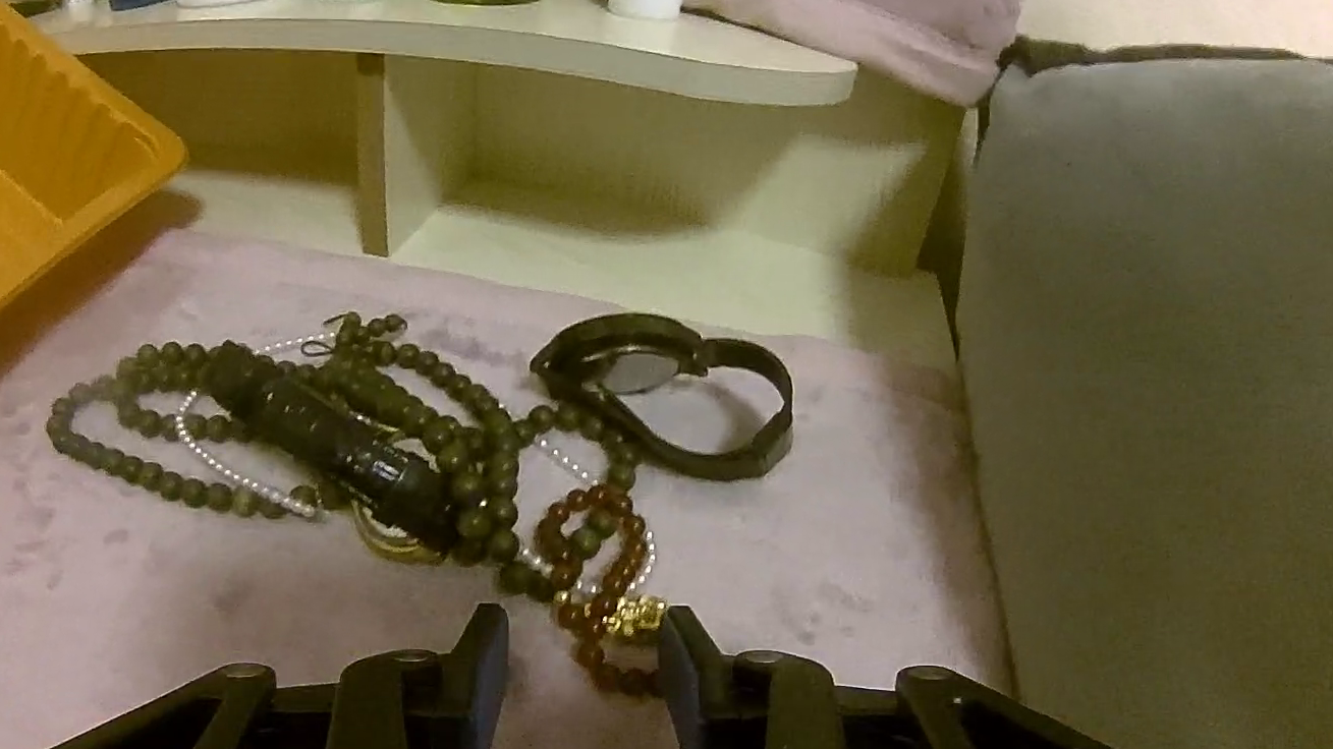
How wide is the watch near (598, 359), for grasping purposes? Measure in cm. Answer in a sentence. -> The watch near (598, 359) has a width of 3.9 cm.
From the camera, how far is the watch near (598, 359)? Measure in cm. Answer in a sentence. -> The distance between the lens and the watch near (598, 359) is 22.0 cm.
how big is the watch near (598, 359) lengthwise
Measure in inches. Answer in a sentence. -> Tip to tip, the watch near (598, 359) measures about 3.0 in.
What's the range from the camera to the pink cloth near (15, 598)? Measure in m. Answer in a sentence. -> Relative to the camera, the pink cloth near (15, 598) sits at a depth of 0.161 m.
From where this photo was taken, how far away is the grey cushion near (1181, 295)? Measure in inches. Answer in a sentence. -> The z-distance from the camera to the grey cushion near (1181, 295) is 5.1 in.
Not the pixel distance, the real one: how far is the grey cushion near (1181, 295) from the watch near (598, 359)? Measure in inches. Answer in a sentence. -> distance from the grey cushion near (1181, 295) to the watch near (598, 359) is roughly 6.3 in
